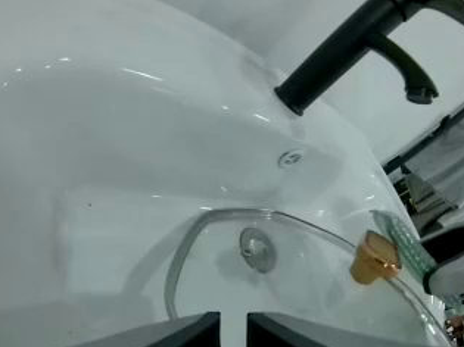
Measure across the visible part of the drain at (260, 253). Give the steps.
Physical span: about 6.1 cm
Opposite edges: (244, 229), (271, 269)
Span in the image = sqrt((271 - 244)^2 + (269 - 229)^2) = 48 px
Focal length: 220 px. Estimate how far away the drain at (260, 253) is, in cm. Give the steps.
Depth = focal length * physical span / span in the image = 220 * 6.1 / 48 = 28.0 cm
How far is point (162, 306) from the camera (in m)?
0.169
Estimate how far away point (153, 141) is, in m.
0.160
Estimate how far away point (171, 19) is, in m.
0.159
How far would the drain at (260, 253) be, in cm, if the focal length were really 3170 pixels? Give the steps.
Depth = focal length * physical span / span in the image = 3170 * 6.1 / 48 = 402.9 cm
